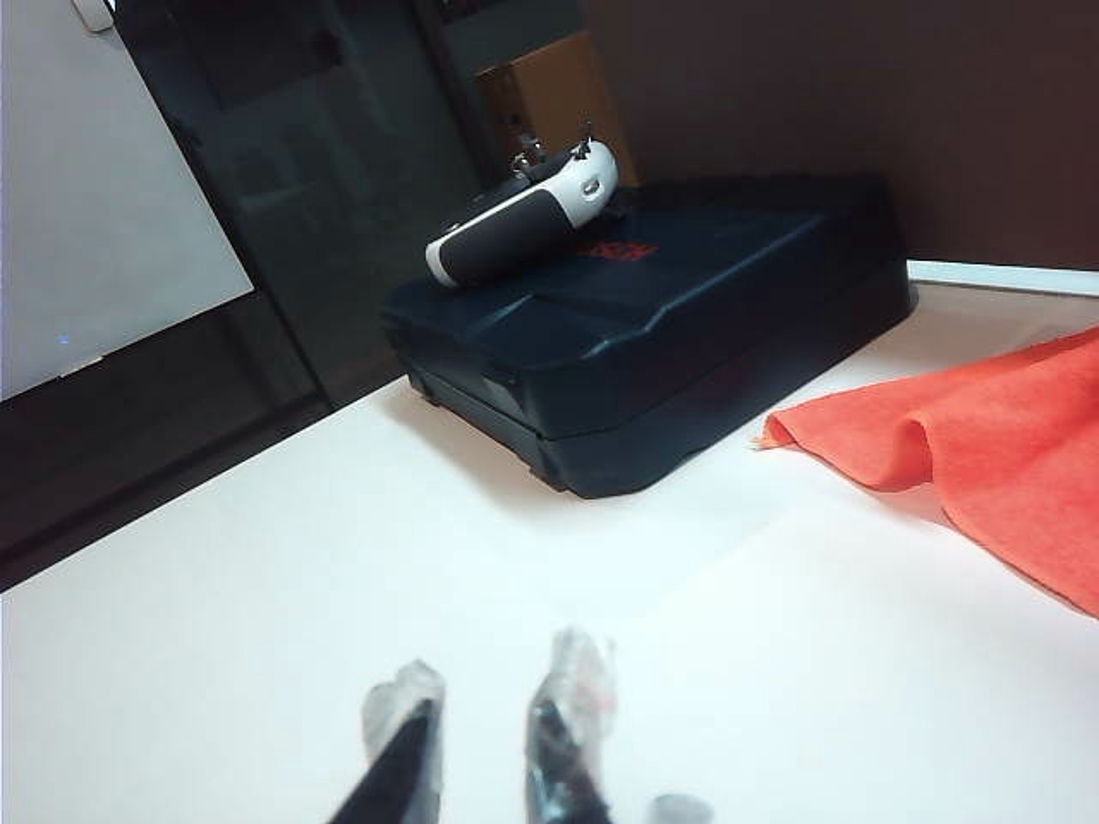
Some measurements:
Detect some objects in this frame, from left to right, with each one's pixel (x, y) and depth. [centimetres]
- whiteboard: [109, 239], 204.8 cm
- white black game controller: [545, 203], 56.1 cm
- cardboard box: [548, 91], 243.4 cm
- dark blue tool case: [619, 356], 41.0 cm
- red cloth: [1008, 445], 33.0 cm

